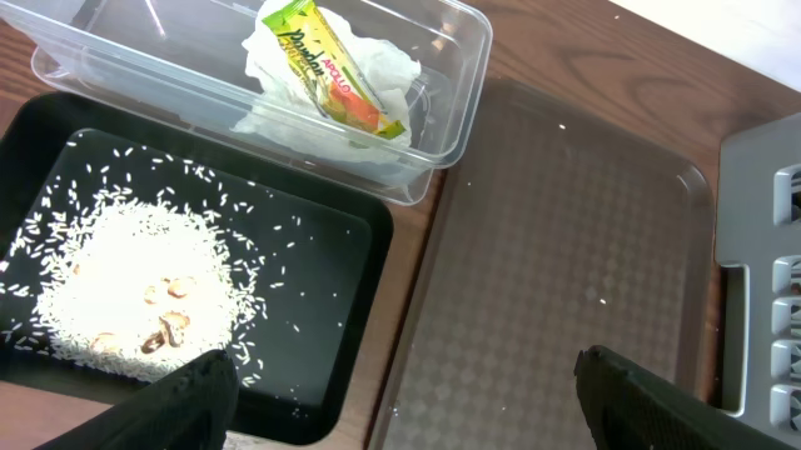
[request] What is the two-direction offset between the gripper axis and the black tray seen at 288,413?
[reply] The gripper should go 88 millimeters to the left and 194 millimeters down.
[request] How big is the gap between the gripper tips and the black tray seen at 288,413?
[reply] Distance is 257 millimeters.
